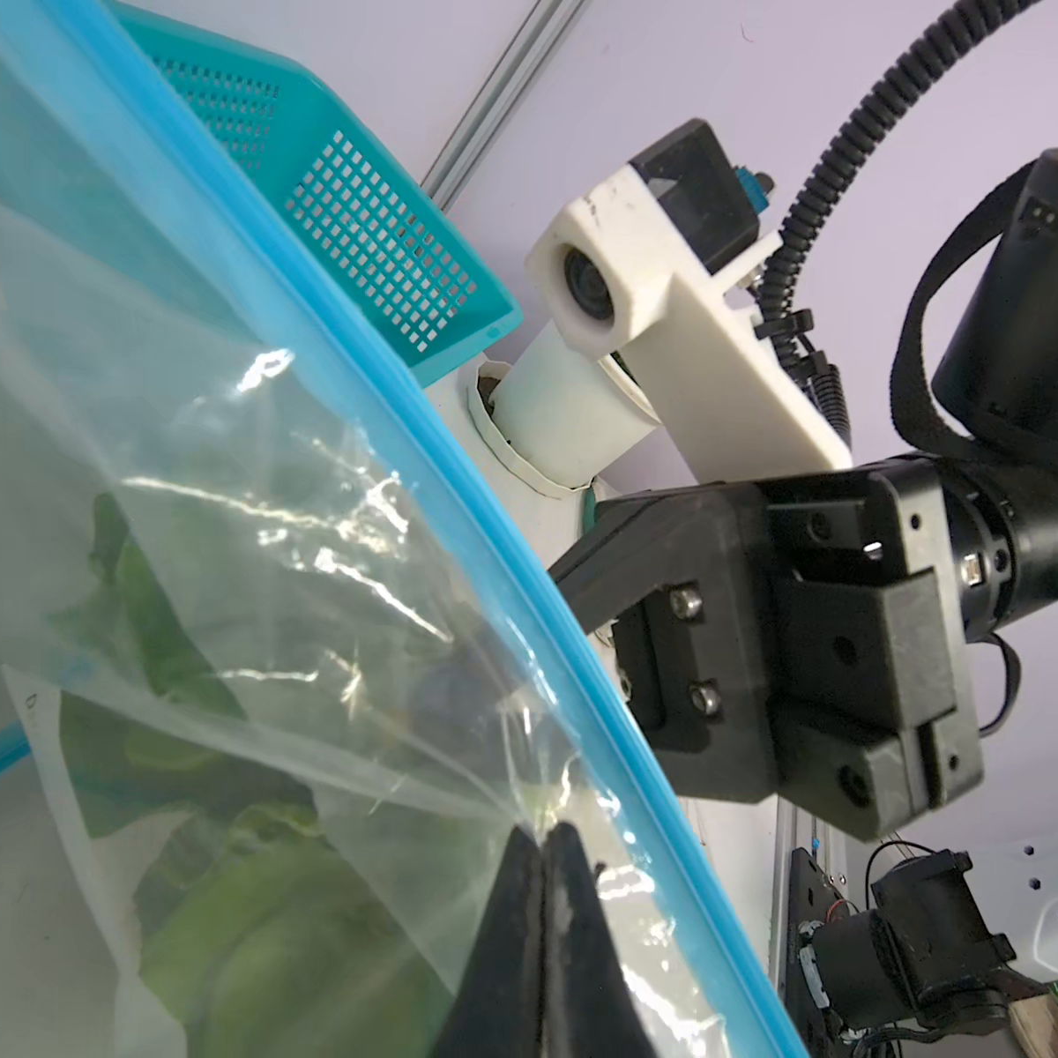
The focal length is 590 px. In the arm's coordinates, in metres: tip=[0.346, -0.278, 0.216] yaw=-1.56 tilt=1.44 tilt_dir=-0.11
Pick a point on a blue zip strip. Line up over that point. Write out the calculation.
Blue zip strip: pixel (727, 967)
Spot straight below the gripper: (555, 857)
Gap right in the picture ~ 0.027 m
Gap up in the picture ~ -0.011 m
Picture right, in the arm's axes = (cos(yaw), sin(yaw)) = (cos(-1.56), sin(-1.56)) = (0.011, -1.000)
Picture up, in the arm's axes = (-sin(yaw), cos(yaw)) = (1.000, 0.011)
Move = gap right * picture right + gap up * picture up = 0.027 * (0.011, -1.000) + (-0.011) * (1.000, 0.011) = (-0.011, -0.027) m
New position = tip + move = (0.346, -0.278) + (-0.011, -0.027) = (0.335, -0.305) m
Length of the move = sqrt((-0.011)**2 + (-0.027)**2) = 0.029 m
Lined up already (within 0.02 m)? 0.029 >= 0.02, so no
